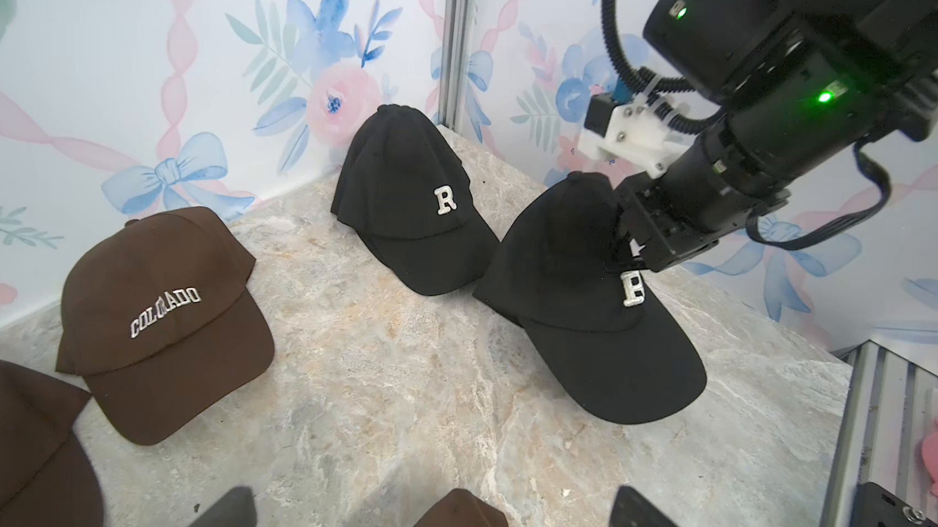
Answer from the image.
claw tip to the brown cap at (166, 337) distance	37 cm
fingertip-to-black cap at (561, 280) lateral offset	right 12 cm
depth reading for the black cap at (561, 280)	34 cm
